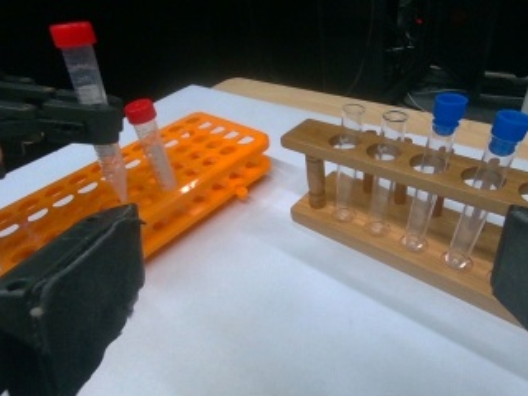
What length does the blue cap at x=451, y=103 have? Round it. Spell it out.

Two centimetres.

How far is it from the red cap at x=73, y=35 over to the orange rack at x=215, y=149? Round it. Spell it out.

Sixteen centimetres.

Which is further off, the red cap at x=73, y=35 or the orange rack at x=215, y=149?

The orange rack.

